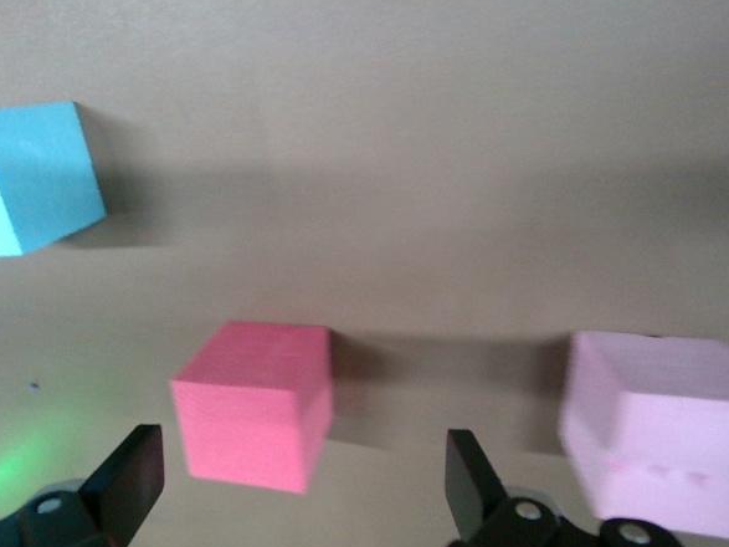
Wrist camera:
Q1. The pink block at pixel column 252, row 395 relative to the end effector axis, up/down, as seen from the wrist camera? No need to be exact.
A1. About 5 millimetres up.

Q2. If we only count the gripper's forward direction, how far is the pink block at pixel column 252, row 395 from the fingertips? No need to be exact.
A2. I'd say 42 millimetres.

Q3. Left/right offset of the pink block at pixel column 252, row 395 with respect to the end effector? No need to be exact.
A3. From here, 25 millimetres left.

Q4. Which way, and how far, should the hand shift sideways to be centered on the blue block at pixel column 15, row 182? No need to be exact.
A4. About 128 millimetres left.

